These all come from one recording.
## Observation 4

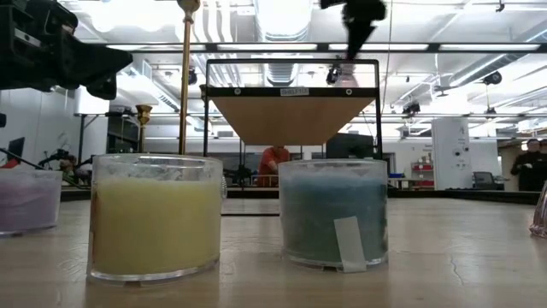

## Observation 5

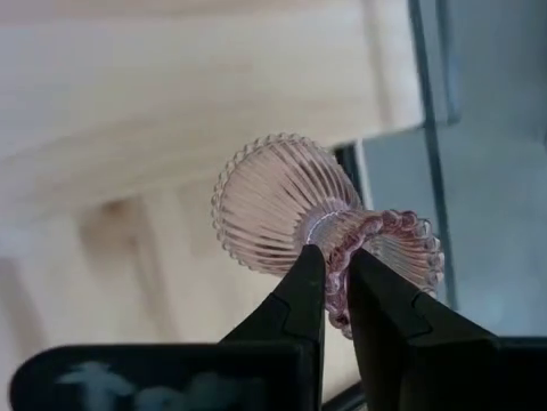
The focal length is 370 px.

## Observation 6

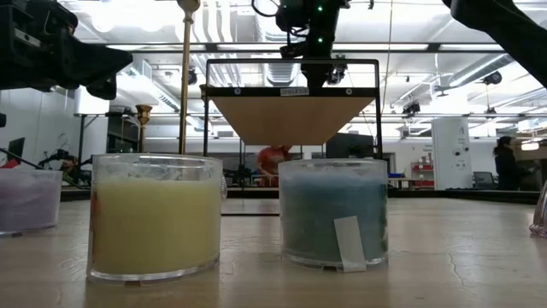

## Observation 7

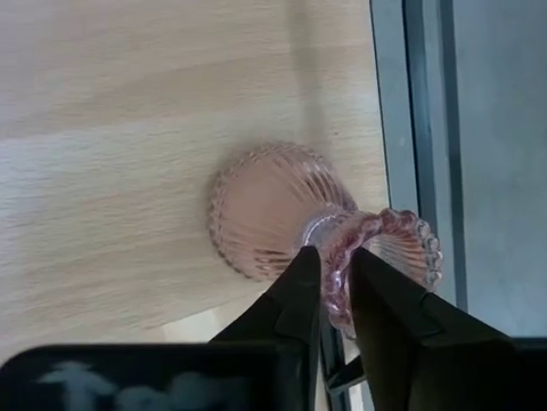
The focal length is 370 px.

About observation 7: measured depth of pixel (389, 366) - 0.07m
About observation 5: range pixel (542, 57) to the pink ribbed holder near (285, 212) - 2.56m
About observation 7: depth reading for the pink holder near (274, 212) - 0.15m
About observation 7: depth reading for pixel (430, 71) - 1.43m
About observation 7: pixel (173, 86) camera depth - 0.16m
